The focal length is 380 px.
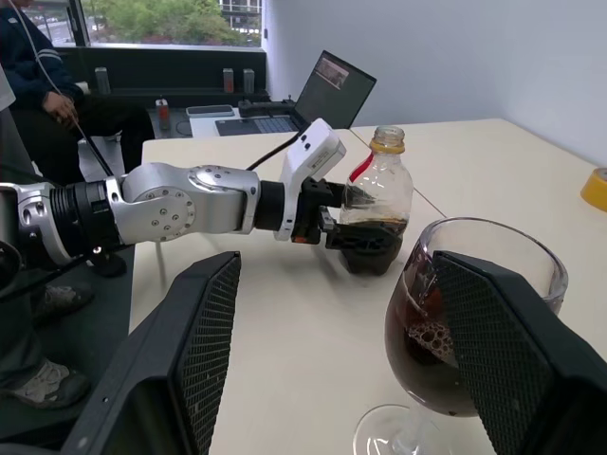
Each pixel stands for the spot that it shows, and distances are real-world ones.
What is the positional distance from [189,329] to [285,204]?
0.935 ft

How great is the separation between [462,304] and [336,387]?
239 mm

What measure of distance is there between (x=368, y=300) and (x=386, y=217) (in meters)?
0.089

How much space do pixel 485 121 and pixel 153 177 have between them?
79.1cm

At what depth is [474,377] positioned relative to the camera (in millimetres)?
82

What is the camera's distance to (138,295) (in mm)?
364

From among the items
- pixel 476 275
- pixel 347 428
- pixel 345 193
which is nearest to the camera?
pixel 476 275

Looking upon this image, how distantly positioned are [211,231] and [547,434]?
1.010 ft

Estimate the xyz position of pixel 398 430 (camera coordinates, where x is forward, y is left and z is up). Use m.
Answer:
(0.273, -0.071, -0.148)

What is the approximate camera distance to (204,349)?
7.0 cm

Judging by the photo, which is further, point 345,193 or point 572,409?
point 345,193

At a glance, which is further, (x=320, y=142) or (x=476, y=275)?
(x=320, y=142)

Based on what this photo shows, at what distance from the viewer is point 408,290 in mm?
172

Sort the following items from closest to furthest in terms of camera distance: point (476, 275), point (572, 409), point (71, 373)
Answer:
point (572, 409), point (476, 275), point (71, 373)

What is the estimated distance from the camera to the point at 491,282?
0.076 m

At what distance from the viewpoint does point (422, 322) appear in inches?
6.43

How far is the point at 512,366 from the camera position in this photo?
0.067m

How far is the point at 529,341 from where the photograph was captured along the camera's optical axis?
0.063 metres

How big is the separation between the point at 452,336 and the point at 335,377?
232mm

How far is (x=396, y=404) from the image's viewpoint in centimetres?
29.1

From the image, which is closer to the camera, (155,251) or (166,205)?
(166,205)

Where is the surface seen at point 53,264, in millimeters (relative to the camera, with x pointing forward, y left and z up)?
(296, 204, -26)

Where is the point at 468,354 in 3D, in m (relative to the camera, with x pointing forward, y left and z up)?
(0.087, -0.039, -0.029)
